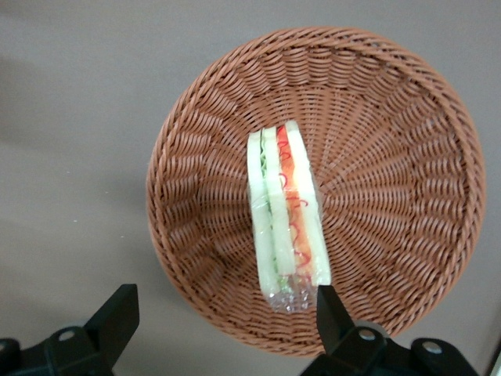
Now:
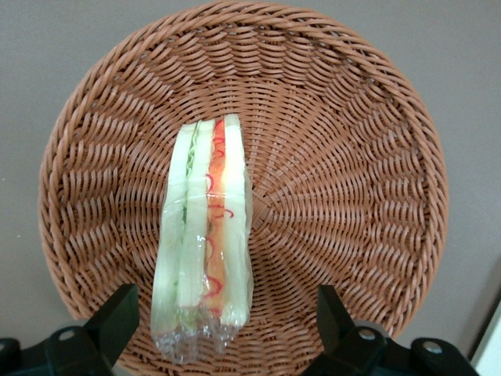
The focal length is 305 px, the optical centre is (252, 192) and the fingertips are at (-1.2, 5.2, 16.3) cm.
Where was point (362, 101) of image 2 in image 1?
[401, 96]
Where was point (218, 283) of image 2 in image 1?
[306, 256]
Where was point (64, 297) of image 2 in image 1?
[171, 279]
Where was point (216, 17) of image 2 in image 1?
[275, 45]
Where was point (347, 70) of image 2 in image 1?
[386, 72]
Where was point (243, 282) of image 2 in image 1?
[324, 254]
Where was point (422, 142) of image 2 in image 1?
[457, 128]
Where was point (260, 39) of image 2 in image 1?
[309, 56]
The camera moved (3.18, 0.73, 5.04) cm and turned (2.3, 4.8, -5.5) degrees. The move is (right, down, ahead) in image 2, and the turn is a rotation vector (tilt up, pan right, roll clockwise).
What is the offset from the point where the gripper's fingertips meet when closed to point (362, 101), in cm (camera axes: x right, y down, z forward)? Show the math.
In image 1: (401, 96)
Lens distortion: small
Without the rotation = (401, 96) rotated by (-2.3, -4.8, 5.5) degrees = (377, 125)
Shift in y = 125 - 101 = 24 px
Pixels from centre = 125 - 192 = -67 px
Depth = (focal length · move down - pixels from centre · move ahead) / shift = (305 · 0.73 - (-67) · 5.04) / 24 = (222.65 - (-337.68)) / 24 = 560.33 / 24 = 23.3 cm
Right of the camera = (x - centre x) · depth / focal length = (362 - 252) · 23.3 / 305 = 8.4 cm
Down from the camera = (y - centre y) · depth / focal length = (101 - 192) · 23.3 / 305 = -7.0 cm
From the fingertips = (right, down, depth) - fingertips = (8.4, -7.0, 23.3) - (-1.2, 5.2, 16.3) = (9.6, -12.2, 7.0) cm
Would the fingertips close on that exact spot? no
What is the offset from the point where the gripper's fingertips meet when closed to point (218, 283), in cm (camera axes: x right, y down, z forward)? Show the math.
In image 1: (306, 256)
Lens distortion: small
Without the rotation = (306, 256) rotated by (-2.3, -4.8, 5.5) degrees = (273, 272)
Shift in x = 273 - 218 = 55 px
Pixels from centre = 273 - 252 = 21 px
Depth = (focal length · move right - pixels from centre · move ahead) / shift = (305 · 3.18 - 21 · 5.04) / 55 = (969.9 - 105.84) / 55 = 864.06 / 55 = 15.7 cm
Right of the camera = (x - centre x) · depth / focal length = (218 - 252) · 15.7 / 305 = -1.8 cm
Down from the camera = (y - centre y) · depth / focal length = (283 - 192) · 15.7 / 305 = 4.7 cm
From the fingertips = (right, down, depth) - fingertips = (-1.8, 4.7, 15.7) - (-1.2, 5.2, 16.3) = (-0.6, -0.5, -0.6) cm
Would the fingertips close on that exact spot? yes
